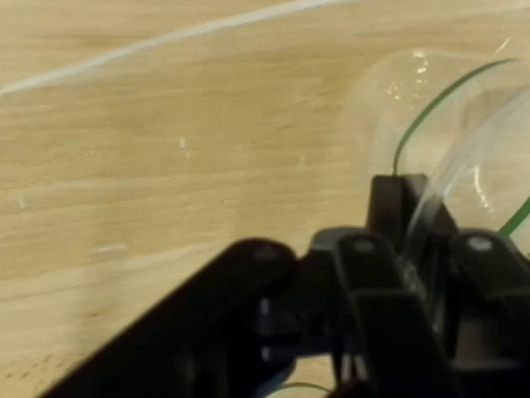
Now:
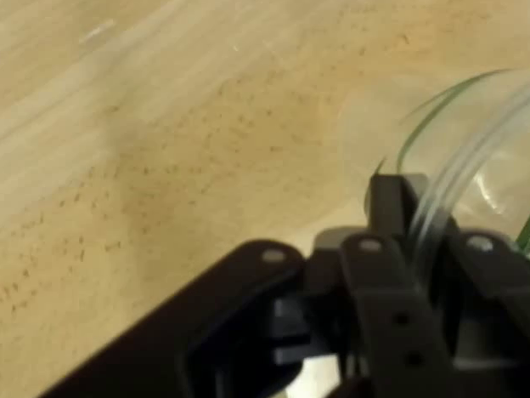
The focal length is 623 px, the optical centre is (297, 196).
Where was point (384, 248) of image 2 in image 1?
on the gripper
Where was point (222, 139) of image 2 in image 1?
hidden
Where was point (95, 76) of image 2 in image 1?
[88, 283]
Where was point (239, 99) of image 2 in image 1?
hidden
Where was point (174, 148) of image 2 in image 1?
hidden
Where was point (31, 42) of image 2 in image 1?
[45, 238]
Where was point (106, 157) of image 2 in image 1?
[66, 352]
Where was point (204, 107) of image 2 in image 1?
hidden
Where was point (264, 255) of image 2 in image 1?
on the gripper
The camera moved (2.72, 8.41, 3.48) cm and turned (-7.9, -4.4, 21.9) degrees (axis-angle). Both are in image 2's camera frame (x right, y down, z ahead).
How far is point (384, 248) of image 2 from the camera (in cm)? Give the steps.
In image 1: it moves with the camera, so can't triangulate
Estimated depth ≈ 12.6 cm
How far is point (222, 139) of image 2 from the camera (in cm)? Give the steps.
In image 1: hidden, so can't triangulate
Estimated depth ≈ 29.2 cm
